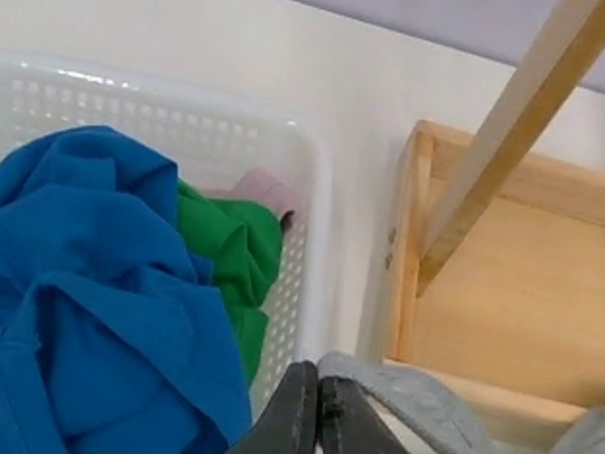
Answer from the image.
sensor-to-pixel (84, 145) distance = 41 cm.
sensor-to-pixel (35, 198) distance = 39 cm.
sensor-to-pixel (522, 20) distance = 72 cm.
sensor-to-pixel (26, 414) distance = 35 cm.
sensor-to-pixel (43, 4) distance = 67 cm.
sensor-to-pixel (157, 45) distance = 68 cm.
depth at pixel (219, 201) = 50 cm.
